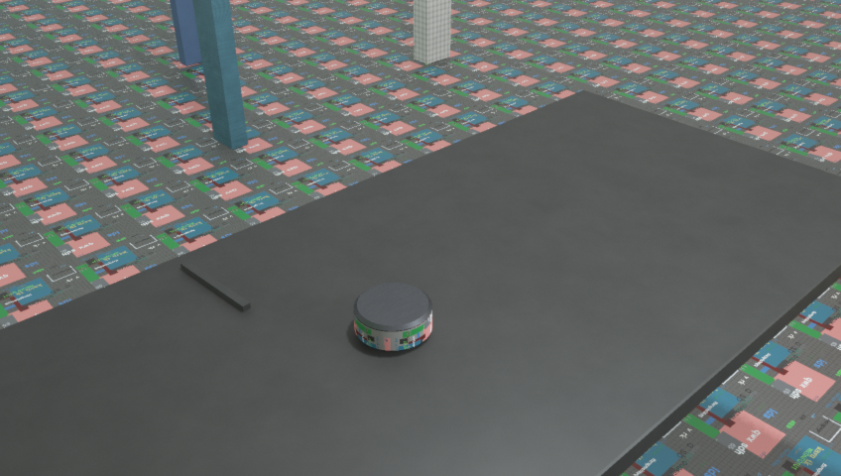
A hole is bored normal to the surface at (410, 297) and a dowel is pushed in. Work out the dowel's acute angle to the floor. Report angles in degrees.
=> Approx. 90°
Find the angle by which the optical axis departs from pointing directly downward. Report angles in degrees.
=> Approx. 58°
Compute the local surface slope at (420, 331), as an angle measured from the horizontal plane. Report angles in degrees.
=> Approx. 90°
